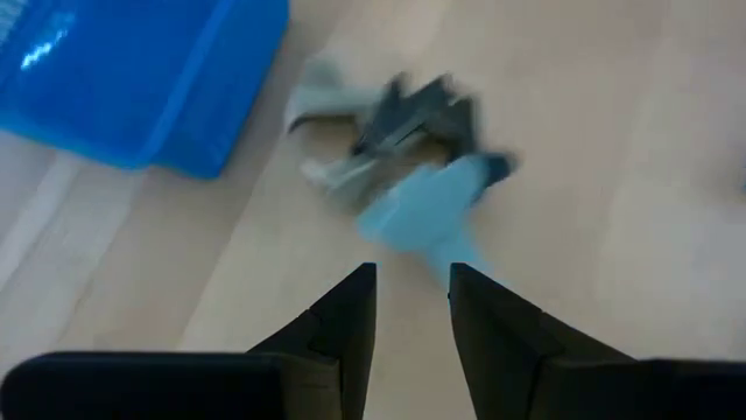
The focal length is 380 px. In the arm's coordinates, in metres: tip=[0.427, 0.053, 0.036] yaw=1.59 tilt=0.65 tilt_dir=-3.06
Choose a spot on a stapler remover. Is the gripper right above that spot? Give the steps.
Stapler remover: at (391, 133)
Going straight down, the gripper lands at: (407, 293)
Error right in the image ≈ -0.006 m
Error up in the image ≈ 0.051 m
Image right, in the arm's axes = (cos(yaw), sin(yaw)) = (cos(1.59), sin(1.59)) = (-0.019, 1.000)
Image up, in the arm's axes = (-sin(yaw), cos(yaw)) = (-1.000, -0.019)
Move = error right × image right + error up × image up = -0.006 × (-0.019, 1.000) + 0.051 × (-1.000, -0.019) = (-0.051, -0.007) m
Target = tip + move = (0.427, 0.053) + (-0.051, -0.007) = (0.376, 0.046) m
Length of the move = √((-0.051)² + (-0.007)²) = 0.051 m
Lined up (within 0.02 m)? 0.051 ≥ 0.02, so no
